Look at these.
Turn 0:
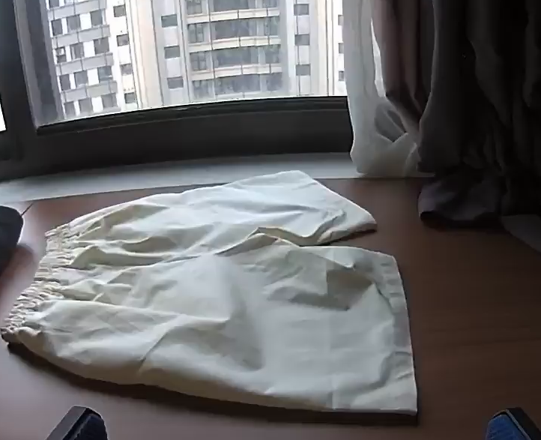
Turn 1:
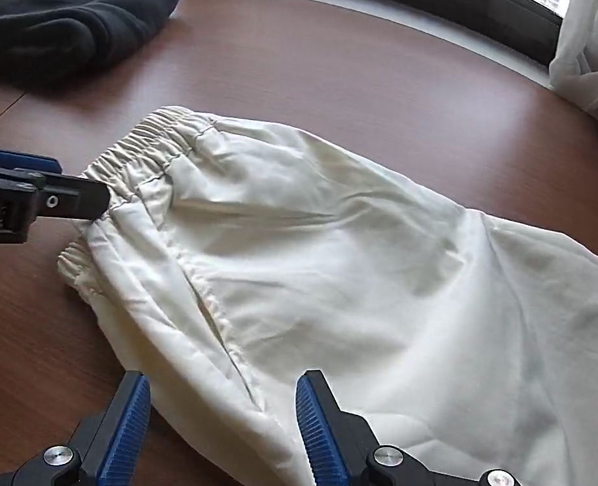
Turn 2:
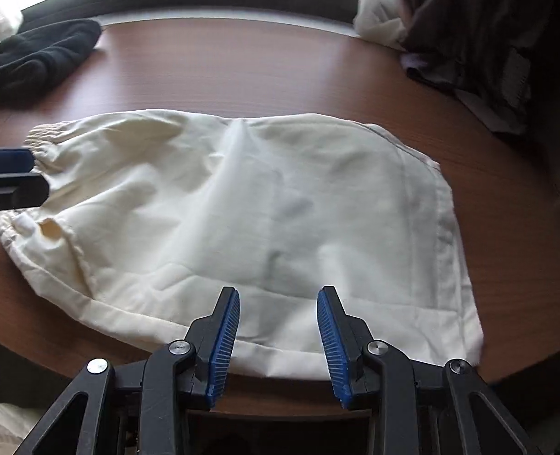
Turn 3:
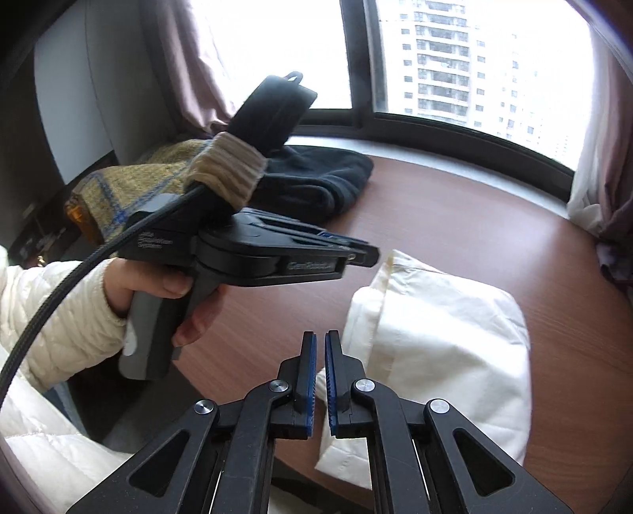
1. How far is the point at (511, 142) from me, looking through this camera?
About 43.4 cm.
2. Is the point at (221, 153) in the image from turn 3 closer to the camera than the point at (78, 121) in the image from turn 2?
Yes.
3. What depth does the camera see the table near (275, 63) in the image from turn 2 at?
About 36.4 cm.
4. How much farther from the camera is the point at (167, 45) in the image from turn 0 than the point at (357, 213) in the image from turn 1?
58.3 cm.
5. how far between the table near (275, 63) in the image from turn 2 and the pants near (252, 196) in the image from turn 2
About 27.4 cm.
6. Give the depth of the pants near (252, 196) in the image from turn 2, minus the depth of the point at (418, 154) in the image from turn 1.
-9.8 cm.
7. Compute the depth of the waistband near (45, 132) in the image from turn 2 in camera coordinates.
About 17.4 cm.
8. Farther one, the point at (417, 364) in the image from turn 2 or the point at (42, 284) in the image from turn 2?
The point at (42, 284) in the image from turn 2.
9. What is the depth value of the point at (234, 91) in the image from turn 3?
About 63.4 cm.
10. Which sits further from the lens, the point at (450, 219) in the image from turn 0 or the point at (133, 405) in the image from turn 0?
The point at (450, 219) in the image from turn 0.
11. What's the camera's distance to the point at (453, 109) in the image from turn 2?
About 39.7 cm.
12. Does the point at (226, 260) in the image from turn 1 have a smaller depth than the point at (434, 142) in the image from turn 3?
Yes.
